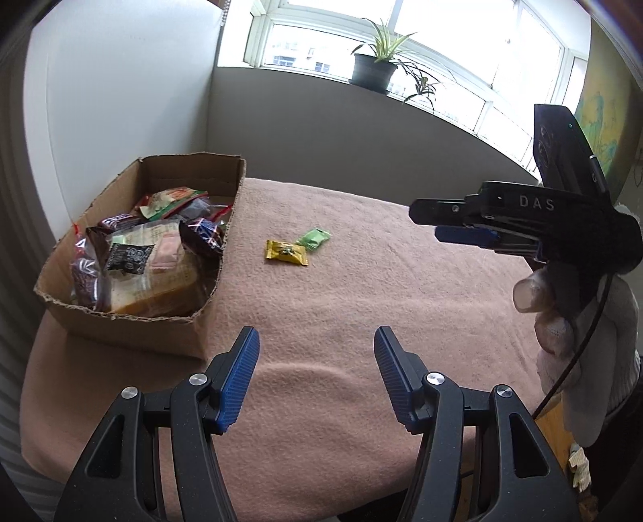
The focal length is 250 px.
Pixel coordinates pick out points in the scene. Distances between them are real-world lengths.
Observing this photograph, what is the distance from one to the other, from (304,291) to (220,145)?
696 mm

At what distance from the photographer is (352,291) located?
26.0 cm

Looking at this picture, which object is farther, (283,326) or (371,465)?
(283,326)

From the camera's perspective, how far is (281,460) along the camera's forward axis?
129mm

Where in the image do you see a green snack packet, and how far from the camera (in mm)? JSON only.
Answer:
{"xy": [314, 238], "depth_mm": 300}

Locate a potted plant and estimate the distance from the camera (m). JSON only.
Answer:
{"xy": [374, 68], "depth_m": 0.566}

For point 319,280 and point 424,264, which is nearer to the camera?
point 319,280

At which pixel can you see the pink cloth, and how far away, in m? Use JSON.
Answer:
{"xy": [362, 321], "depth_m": 0.231}

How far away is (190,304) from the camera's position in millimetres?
174

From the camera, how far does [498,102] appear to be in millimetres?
1124

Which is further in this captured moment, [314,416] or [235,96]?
[235,96]

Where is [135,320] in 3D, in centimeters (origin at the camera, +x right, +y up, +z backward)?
(-10.6, -3.1, -11.5)

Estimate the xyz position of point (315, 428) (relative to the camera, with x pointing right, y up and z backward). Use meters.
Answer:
(-0.001, -0.116, -0.151)

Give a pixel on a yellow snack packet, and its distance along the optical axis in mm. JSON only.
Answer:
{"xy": [286, 252], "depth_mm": 267}

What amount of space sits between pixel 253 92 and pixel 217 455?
2.680 ft

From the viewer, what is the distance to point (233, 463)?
0.119m

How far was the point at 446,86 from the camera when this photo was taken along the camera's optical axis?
113.0 cm

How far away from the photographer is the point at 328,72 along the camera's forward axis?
111.1 cm

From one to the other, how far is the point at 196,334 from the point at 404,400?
0.410 ft

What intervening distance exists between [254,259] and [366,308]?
0.419ft

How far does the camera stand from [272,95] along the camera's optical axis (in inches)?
24.00

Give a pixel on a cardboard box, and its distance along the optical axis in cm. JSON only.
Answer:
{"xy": [133, 321], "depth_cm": 11.6}
